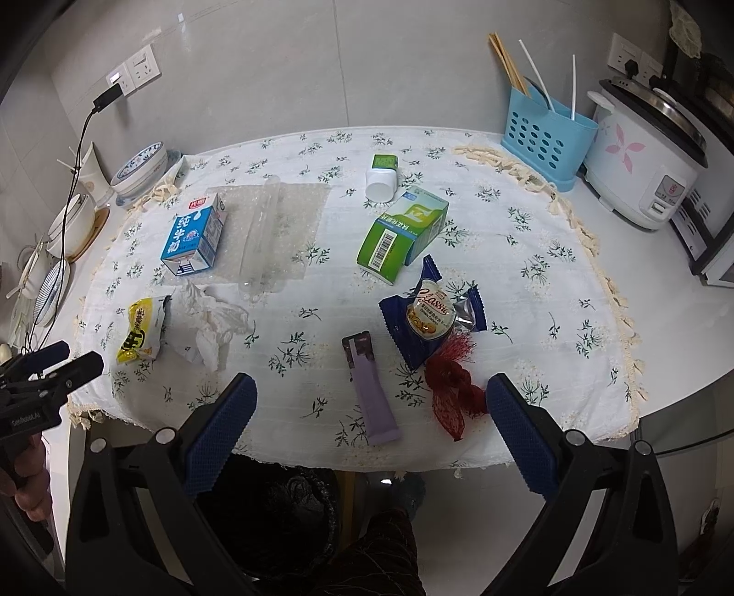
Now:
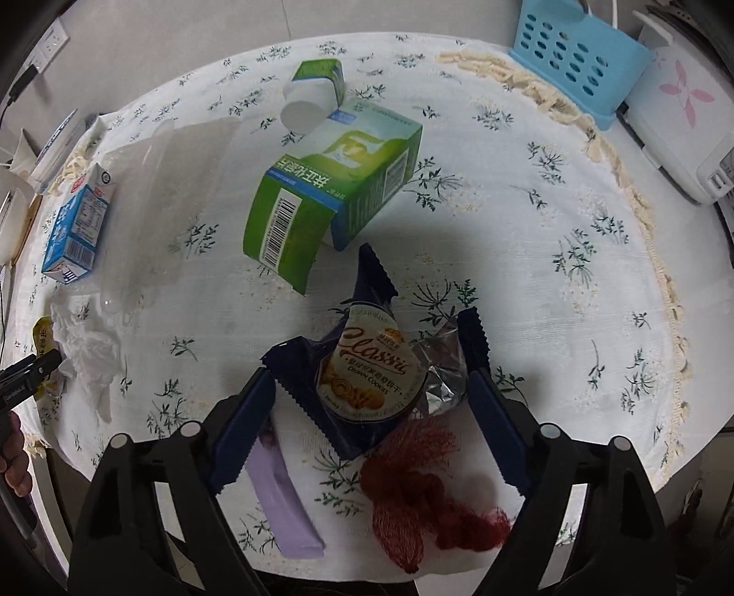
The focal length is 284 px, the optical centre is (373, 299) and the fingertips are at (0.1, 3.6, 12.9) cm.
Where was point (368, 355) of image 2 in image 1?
[430, 302]
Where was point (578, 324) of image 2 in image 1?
[538, 303]
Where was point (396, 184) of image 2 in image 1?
[435, 233]
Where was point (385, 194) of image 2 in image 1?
[430, 238]
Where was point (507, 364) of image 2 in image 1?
[496, 320]
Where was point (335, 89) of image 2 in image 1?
[396, 176]
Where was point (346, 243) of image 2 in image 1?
[411, 261]
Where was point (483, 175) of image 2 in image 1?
[480, 228]
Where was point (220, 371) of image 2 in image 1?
[338, 324]
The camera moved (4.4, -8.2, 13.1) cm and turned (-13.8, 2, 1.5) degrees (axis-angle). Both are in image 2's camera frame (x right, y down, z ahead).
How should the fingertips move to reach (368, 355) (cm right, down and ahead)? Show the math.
Same point in image 1: (430, 302)
Lens distortion: small
Without the rotation = (430, 302) rotated by (13.8, -2, -1.5) degrees = (420, 231)
Disparity in y = 231 - 355 = -124 px
Pixels from centre = 231 - 299 = -68 px
Depth = (focal length × move down - pixels from centre × move ahead) / disparity = (284 × (-8.2) - (-68) × 13.1) / (-124) = (-2328.8 - (-890.8)) / (-124) = -1438 / (-124) = 11.6 cm
Right of the camera = (x - centre x) × depth / focal length = (368 - 373) × 11.6 / 284 = -0.2 cm
Down from the camera = (y - centre y) × depth / focal length = (355 - 299) × 11.6 / 284 = 2.3 cm
From the fingertips = (right, down, depth) - fingertips = (-0.2, 2.3, 11.6) - (0.1, 3.6, 12.9) = (-0.3, -1.3, -1.3) cm
If I closed now, would that point be between the fingertips? maybe
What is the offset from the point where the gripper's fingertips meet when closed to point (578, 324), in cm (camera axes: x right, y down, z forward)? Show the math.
Same point in image 1: (538, 303)
Lens distortion: significant, but it mostly cancels in the depth
Without the rotation = (538, 303) rotated by (13.8, -2, -1.5) degrees = (528, 230)
Disparity in y = 230 - 324 = -94 px
Pixels from centre = 230 - 299 = -69 px
Depth = (focal length × move down - pixels from centre × move ahead) / disparity = (284 × (-8.2) - (-69) × 13.1) / (-94) = (-2328.8 - (-903.9)) / (-94) = -1424.9 / (-94) = 15.2 cm
Right of the camera ≈ 13.6 cm
Down from the camera ≈ 1.7 cm
From the fingertips = (right, down, depth) - fingertips = (13.6, 1.7, 15.2) - (0.1, 3.6, 12.9) = (13.5, -1.9, 2.3) cm
If I closed now, would that point be between the fingertips? no
